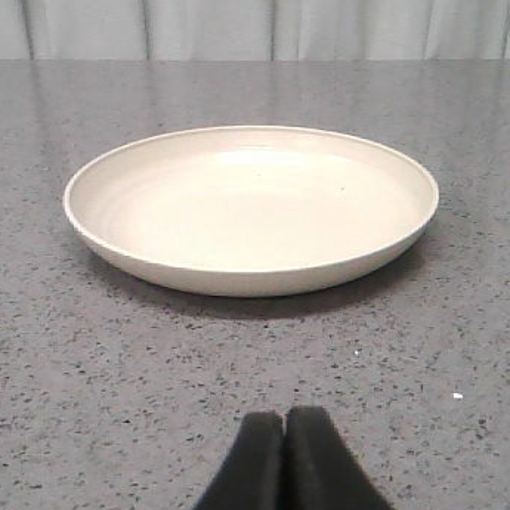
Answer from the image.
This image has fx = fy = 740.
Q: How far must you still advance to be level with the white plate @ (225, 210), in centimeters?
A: That'd be 30.2 cm.
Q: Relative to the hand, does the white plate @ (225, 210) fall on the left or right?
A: Going by the photo, left.
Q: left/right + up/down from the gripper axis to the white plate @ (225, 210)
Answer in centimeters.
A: Move the gripper 2.6 cm to the left and 4.7 cm down.
